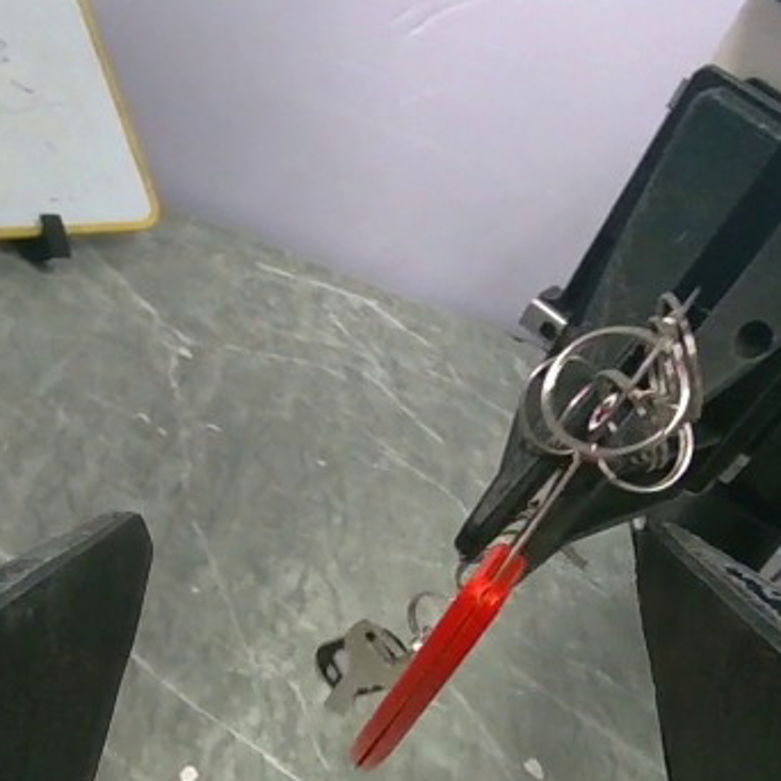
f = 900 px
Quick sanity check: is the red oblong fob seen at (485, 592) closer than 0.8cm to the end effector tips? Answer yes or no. no
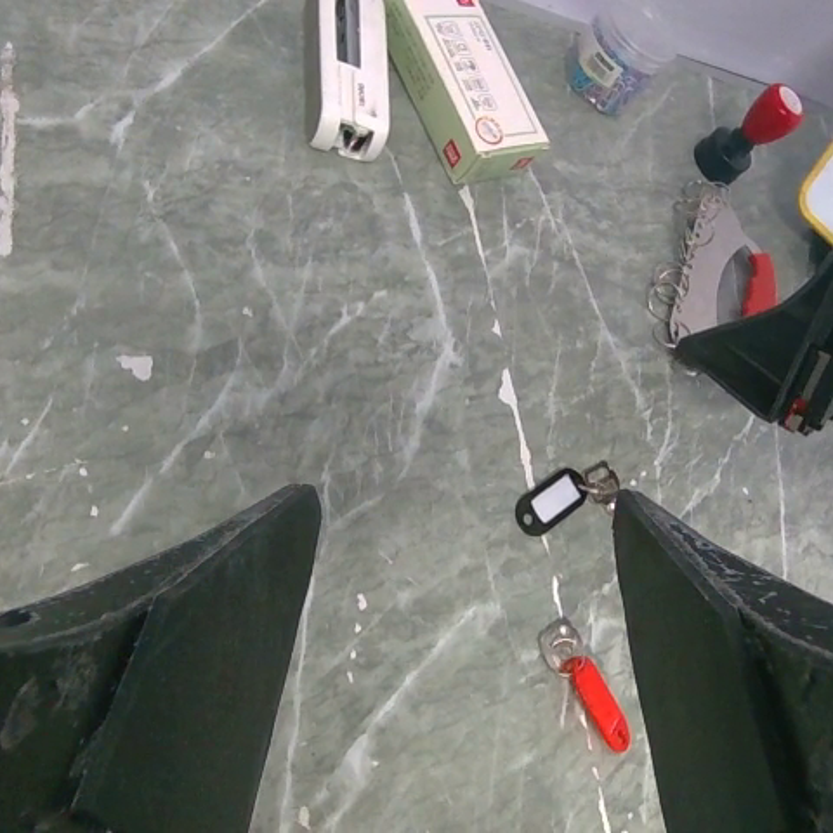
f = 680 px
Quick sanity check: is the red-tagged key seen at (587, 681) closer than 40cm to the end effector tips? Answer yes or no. yes
